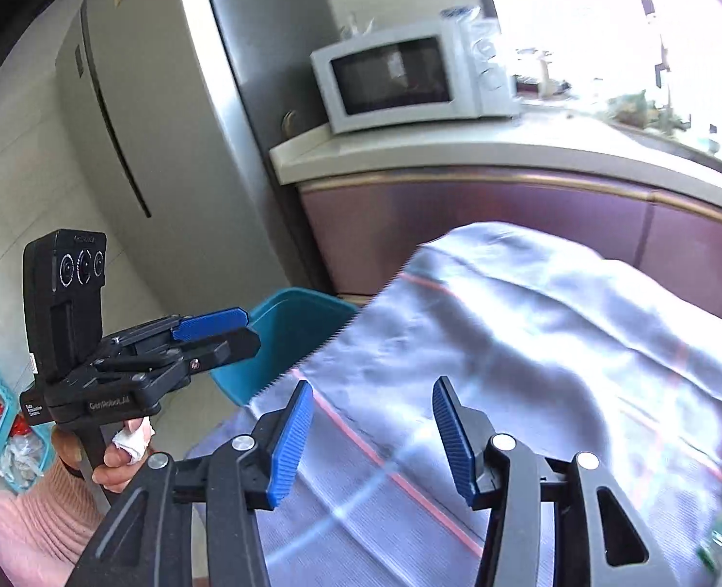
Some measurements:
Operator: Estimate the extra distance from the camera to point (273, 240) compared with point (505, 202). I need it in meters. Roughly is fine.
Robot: It's 0.20 metres farther away.
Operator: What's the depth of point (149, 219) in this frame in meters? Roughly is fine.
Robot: Approximately 0.78 metres.
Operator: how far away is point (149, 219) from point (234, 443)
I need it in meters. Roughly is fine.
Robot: approx 1.01 metres
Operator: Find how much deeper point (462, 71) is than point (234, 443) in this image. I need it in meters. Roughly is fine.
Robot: Point (462, 71) sits 0.40 metres further back.
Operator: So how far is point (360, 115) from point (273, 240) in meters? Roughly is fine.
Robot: Somewhere around 0.38 metres.
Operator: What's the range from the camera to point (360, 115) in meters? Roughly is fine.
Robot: I'd say 0.65 metres.
